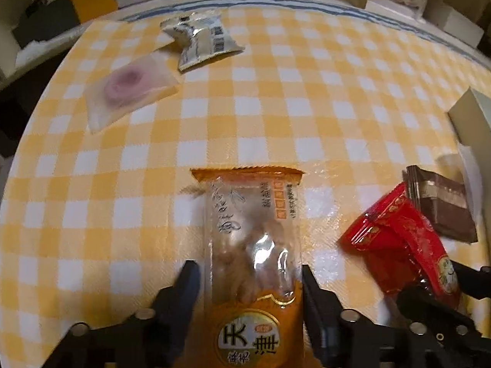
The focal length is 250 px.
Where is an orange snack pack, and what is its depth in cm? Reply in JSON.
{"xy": [251, 349], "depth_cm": 8.7}
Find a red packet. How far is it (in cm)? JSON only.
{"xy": [403, 251], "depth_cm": 12.2}
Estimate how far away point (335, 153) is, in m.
0.163
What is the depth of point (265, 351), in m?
0.087
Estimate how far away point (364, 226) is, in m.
0.138
